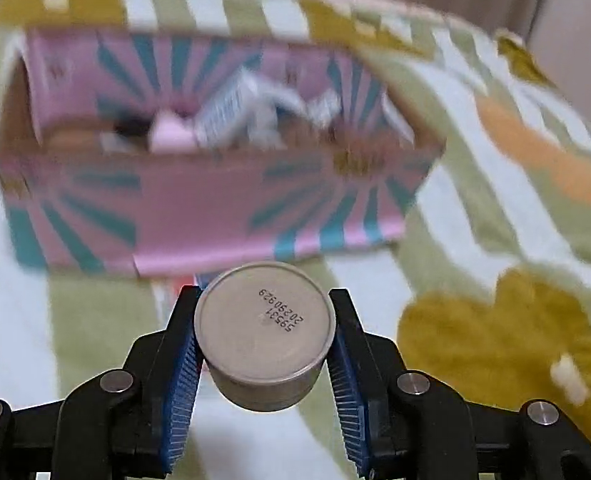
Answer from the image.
- the spot at pixel (265,463) camera depth (cm): 22.5
- 3D distance between the spot at pixel (265,463) and the spot at pixel (580,24) (cm): 134.6
- camera depth of the spot at pixel (580,24) (cm): 96.8
- the spot at pixel (250,329) observed depth (cm): 10.2
- the spot at pixel (250,329) → the spot at pixel (46,181) length (cm): 17.3
- the spot at pixel (500,382) z distance from camera (cm): 27.5
- farther from lens, the spot at pixel (300,467) or the spot at pixel (455,211): spot at pixel (455,211)
- the spot at pixel (46,181) range from camera (cm): 21.1
